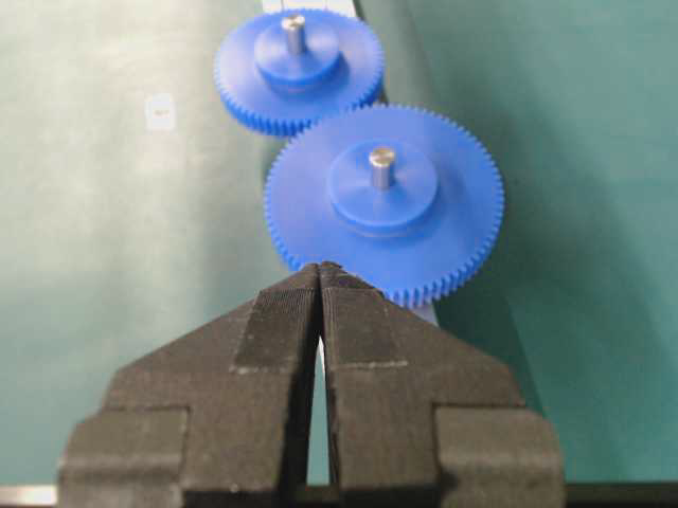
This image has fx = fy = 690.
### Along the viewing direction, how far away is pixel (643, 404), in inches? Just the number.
13.0

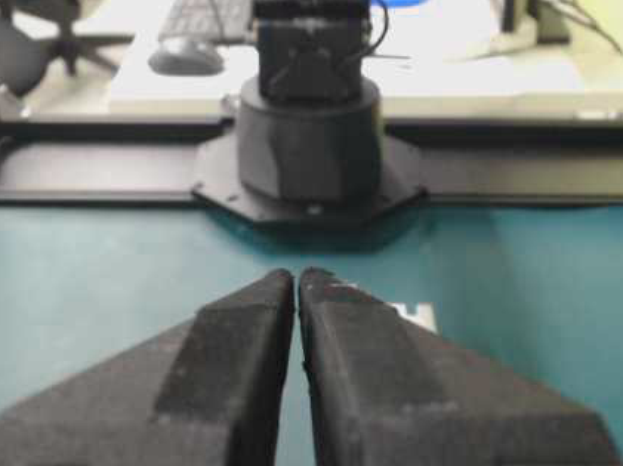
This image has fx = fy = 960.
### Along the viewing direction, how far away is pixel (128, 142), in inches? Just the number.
36.3

